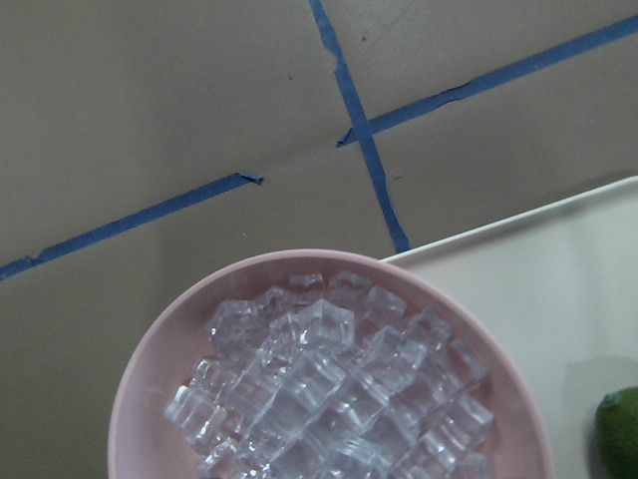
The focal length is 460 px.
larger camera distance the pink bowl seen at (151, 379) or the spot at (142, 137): The spot at (142, 137)
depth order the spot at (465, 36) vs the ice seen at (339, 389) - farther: The spot at (465, 36)
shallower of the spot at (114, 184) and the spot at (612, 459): The spot at (612, 459)
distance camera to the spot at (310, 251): 0.21m
